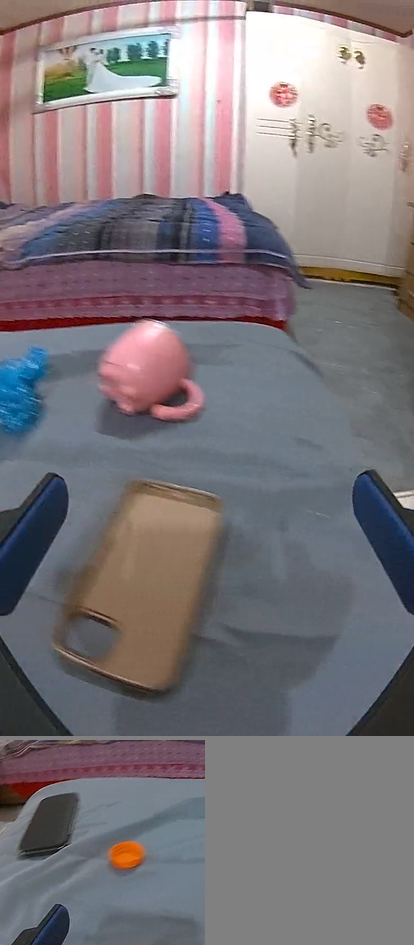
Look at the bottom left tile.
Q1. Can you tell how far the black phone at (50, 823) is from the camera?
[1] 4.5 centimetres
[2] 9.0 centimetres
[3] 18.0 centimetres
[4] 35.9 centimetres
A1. 4

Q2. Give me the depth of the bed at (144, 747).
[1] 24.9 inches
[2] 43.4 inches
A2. 2

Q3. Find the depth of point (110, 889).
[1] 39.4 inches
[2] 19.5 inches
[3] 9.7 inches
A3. 3

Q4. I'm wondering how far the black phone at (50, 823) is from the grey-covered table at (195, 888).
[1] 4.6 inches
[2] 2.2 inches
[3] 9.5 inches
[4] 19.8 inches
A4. 3

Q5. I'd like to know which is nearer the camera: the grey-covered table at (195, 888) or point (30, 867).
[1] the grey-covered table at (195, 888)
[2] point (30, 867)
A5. 1

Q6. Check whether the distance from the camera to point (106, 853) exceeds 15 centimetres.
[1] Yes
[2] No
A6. 1

